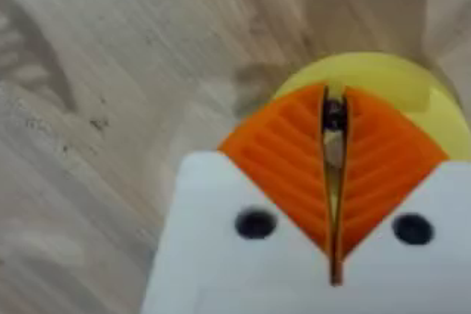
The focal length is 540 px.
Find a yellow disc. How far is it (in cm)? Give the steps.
Position in the image: (439, 106)
Edges: (305, 67), (467, 122)
Size in pixels = √((467 - 305)² + (122 - 67)²) = 171 px
Actual size ≈ 6.4 cm
Distance from the camera = focal length · actual size / size in pixels = 540 · 6.4 / 171 = 20.2 cm
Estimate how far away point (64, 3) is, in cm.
20.6
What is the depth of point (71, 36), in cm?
21.2
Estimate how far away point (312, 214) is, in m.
0.14
